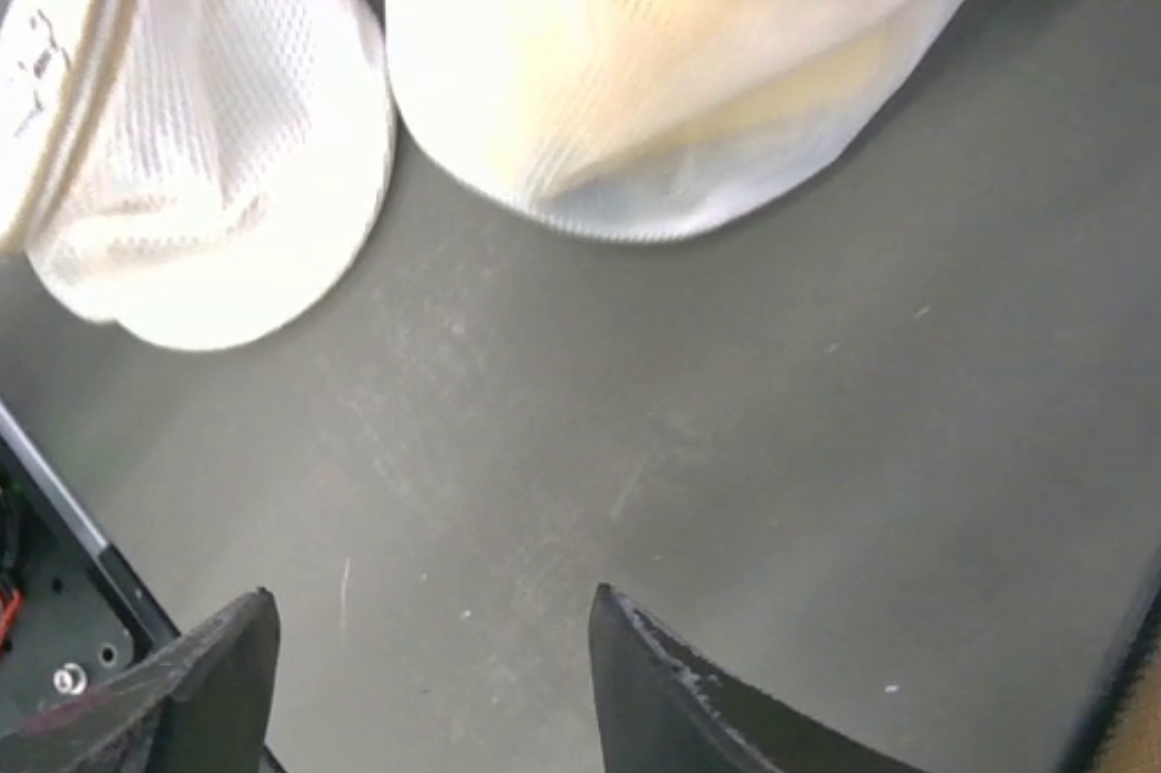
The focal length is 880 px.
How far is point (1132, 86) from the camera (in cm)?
25.2
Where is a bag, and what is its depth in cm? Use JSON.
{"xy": [680, 79], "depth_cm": 21.2}
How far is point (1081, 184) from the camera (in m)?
0.26
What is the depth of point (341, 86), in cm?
32.5
